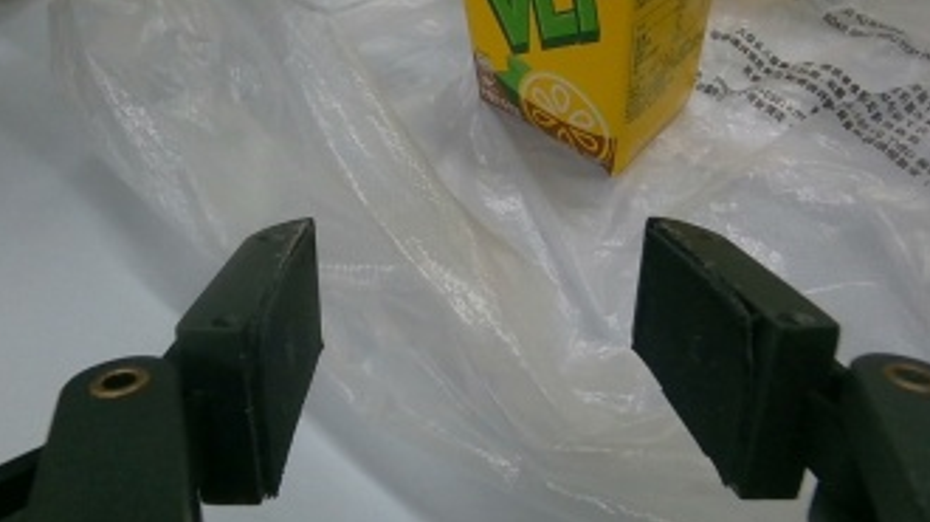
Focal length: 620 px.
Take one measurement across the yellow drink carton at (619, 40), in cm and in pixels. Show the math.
Physical size ≈ 7.1 cm
Endpoints: (472, 40), (700, 40)
Size in the image = 700 - 472 = 228 px
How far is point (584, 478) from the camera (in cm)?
15.0
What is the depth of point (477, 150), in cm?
21.5
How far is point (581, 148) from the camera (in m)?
0.20
